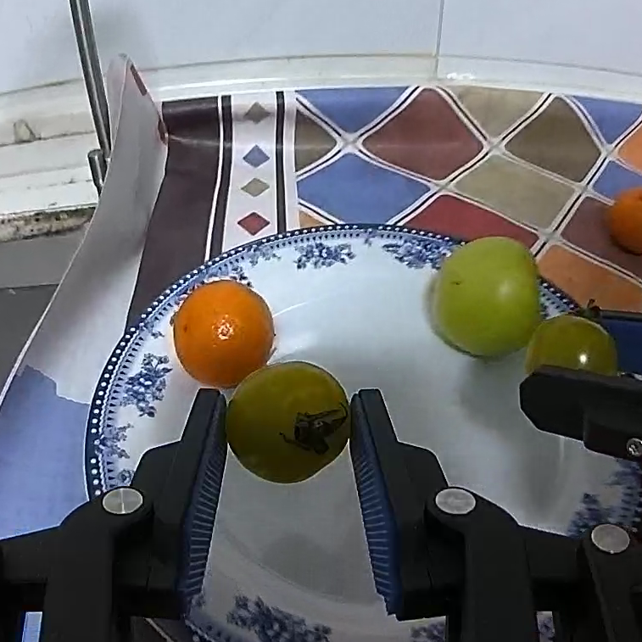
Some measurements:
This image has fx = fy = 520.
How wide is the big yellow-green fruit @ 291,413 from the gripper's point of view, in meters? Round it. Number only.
0.03
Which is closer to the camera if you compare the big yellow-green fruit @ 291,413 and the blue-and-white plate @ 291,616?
big yellow-green fruit
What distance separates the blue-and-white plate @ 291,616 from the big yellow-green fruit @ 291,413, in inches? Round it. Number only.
3
